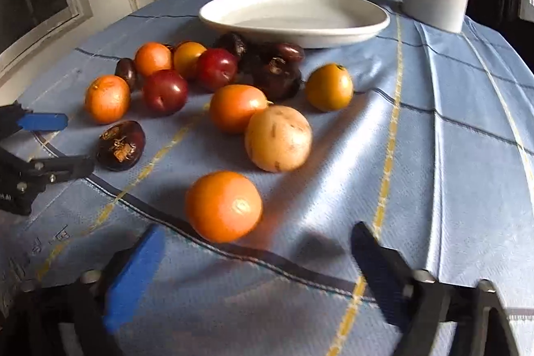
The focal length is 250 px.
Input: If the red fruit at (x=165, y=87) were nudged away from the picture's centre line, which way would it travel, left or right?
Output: Left.
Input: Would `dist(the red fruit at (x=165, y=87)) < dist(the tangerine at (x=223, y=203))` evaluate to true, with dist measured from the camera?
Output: No.
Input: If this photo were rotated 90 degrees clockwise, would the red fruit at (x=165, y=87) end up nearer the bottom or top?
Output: Top.
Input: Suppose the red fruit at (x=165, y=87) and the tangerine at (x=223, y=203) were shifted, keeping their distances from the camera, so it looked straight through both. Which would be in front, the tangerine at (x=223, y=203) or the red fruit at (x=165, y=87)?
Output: The tangerine.
